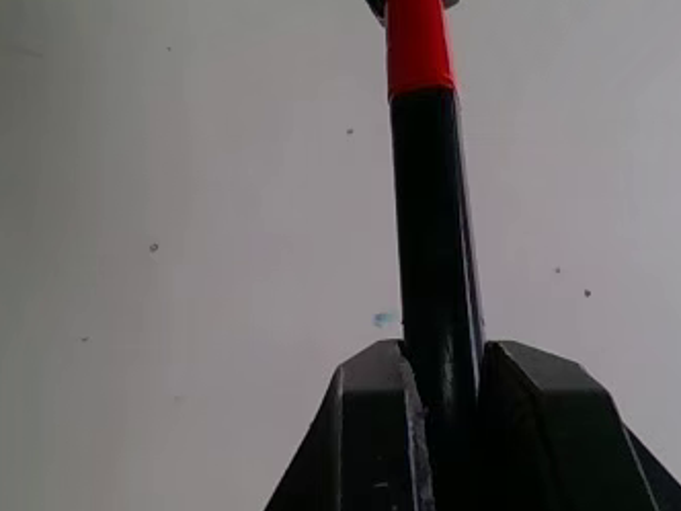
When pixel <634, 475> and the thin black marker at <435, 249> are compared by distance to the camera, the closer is pixel <634, 475>.
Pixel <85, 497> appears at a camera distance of 145 millimeters.
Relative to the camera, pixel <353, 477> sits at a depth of 64 millimeters.
